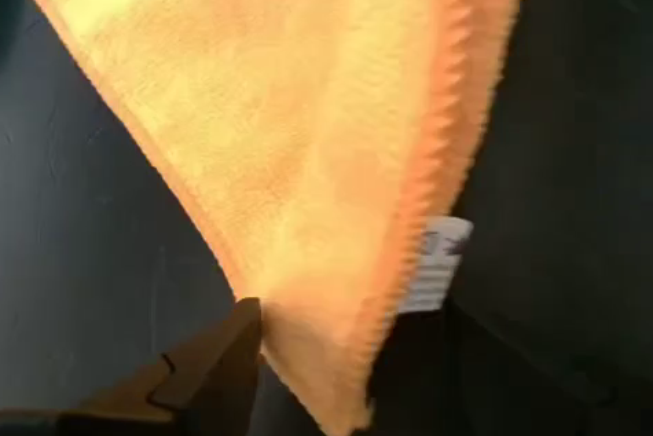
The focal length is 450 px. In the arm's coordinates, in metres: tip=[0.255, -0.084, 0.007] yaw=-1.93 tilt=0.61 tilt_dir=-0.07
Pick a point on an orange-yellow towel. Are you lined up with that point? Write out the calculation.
Orange-yellow towel: at (300, 98)
Where the gripper would land if lowered straight down: (355, 320)
Gap right in the picture ~ -0.013 m
Gap up in the picture ~ 0.057 m
Picture right, in the arm's axes = (cos(yaw), sin(yaw)) = (cos(-1.93), sin(-1.93)) = (-0.352, -0.936)
Picture up, in the arm's axes = (-sin(yaw), cos(yaw)) = (0.936, -0.352)
Move = gap right * picture right + gap up * picture up = -0.013 * (-0.352, -0.936) + 0.057 * (0.936, -0.352) = (0.058, -0.008) m
Target = tip + move = (0.255, -0.084) + (0.058, -0.008) = (0.313, -0.092) m
Length of the move = sqrt(0.058**2 + (-0.008)**2) = 0.059 m
Lined up (within 0.02 m)? 0.059 >= 0.02, so no
